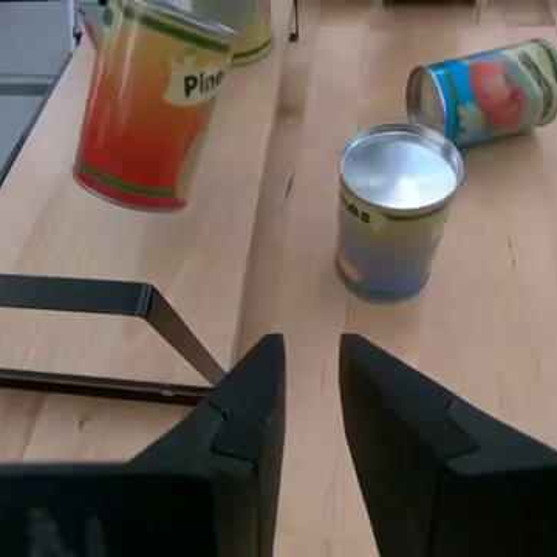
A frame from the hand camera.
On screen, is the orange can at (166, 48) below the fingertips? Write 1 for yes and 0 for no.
0.
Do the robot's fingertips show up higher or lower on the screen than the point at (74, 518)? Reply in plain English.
In the picture, the robot's fingertips appear higher than the point at (74, 518).
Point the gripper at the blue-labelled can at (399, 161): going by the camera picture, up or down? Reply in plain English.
Up, in the camera frame.
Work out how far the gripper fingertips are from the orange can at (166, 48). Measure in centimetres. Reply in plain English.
Estimated at 19.0 centimeters.
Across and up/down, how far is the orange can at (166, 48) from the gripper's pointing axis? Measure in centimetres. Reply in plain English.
You'd move 6.0 centimeters left and 7.5 centimeters up.
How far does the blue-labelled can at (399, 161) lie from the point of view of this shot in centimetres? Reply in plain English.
28.2 centimeters, roughly.
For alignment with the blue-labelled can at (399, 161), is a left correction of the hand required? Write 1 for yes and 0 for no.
0
